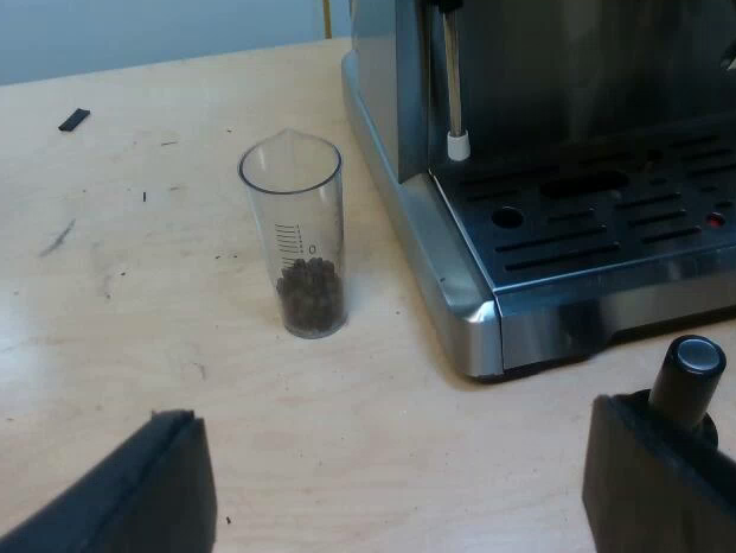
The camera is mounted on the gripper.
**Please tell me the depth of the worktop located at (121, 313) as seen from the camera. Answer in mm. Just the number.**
453

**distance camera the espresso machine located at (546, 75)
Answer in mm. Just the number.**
424

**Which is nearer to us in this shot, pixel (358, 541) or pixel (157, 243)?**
pixel (358, 541)

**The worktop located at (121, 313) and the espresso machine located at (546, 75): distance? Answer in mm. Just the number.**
296

